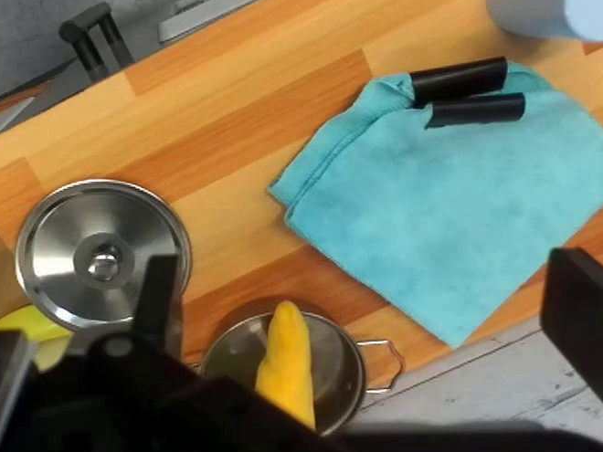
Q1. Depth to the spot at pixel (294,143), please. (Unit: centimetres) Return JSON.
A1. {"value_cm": 39.3}

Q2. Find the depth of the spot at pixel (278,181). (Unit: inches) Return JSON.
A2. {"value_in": 15.5}

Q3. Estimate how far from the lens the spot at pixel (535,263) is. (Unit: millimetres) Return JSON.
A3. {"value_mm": 435}

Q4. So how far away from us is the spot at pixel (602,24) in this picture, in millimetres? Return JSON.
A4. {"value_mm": 333}

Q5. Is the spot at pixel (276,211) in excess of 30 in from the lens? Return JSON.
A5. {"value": false}

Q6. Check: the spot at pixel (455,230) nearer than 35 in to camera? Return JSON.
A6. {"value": true}

